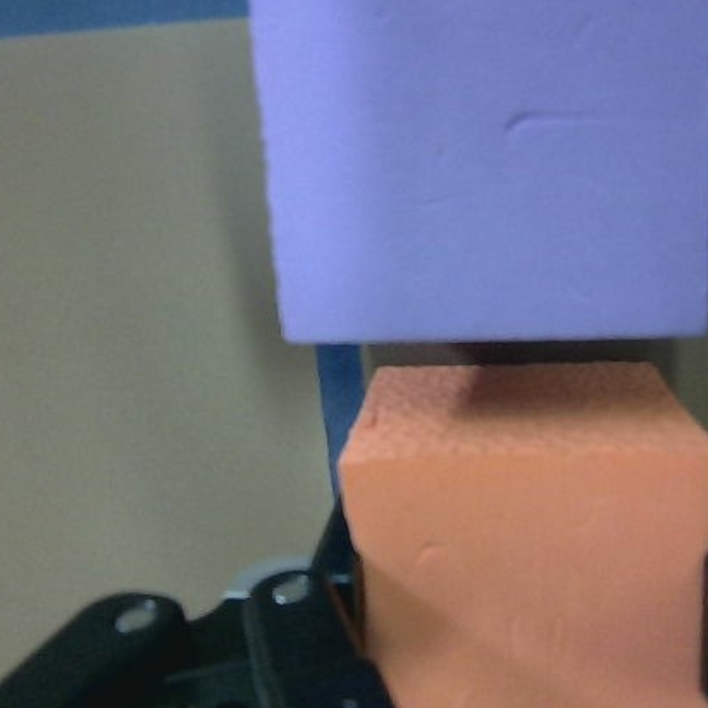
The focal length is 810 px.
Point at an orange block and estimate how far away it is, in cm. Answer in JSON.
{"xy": [534, 557], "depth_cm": 12.2}
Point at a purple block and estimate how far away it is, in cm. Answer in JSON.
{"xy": [483, 109], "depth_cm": 10.4}
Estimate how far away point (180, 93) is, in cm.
16.7
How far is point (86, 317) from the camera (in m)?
0.179
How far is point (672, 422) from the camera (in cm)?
13.1
